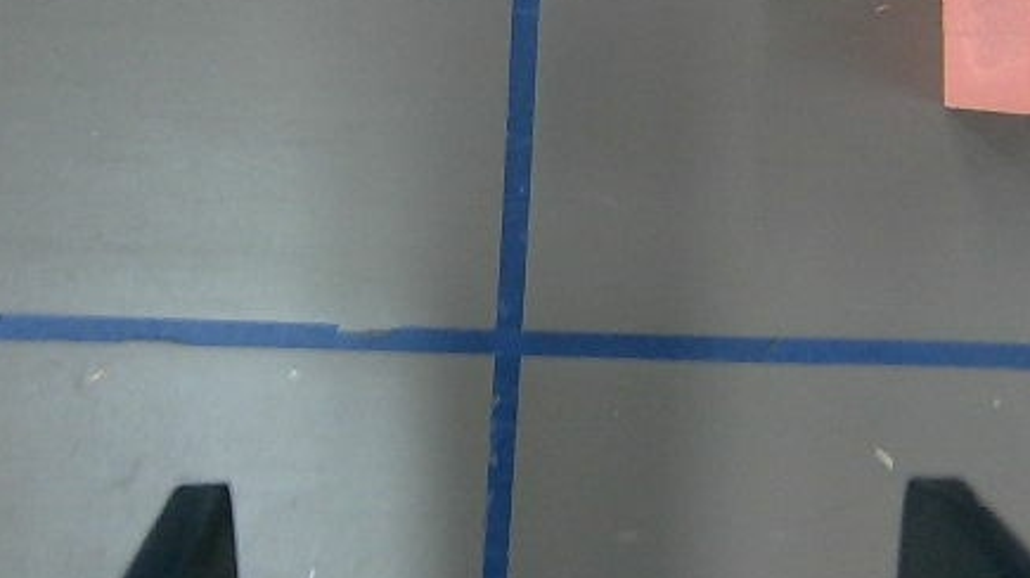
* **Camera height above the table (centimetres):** 40.5
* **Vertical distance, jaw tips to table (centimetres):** 25.4
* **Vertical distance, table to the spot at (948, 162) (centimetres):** 0.0
